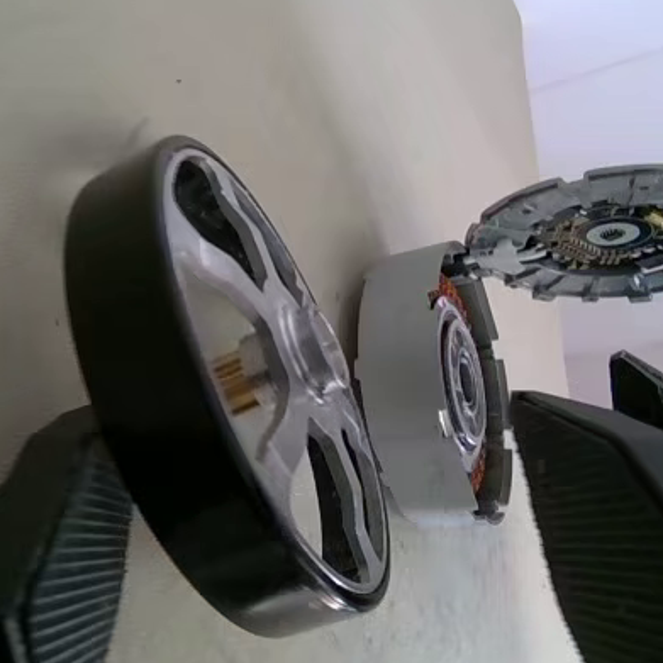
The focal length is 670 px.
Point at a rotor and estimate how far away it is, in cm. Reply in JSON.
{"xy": [222, 436], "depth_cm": 7.4}
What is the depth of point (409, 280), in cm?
21.1
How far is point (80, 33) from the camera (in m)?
0.122
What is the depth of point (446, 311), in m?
0.217
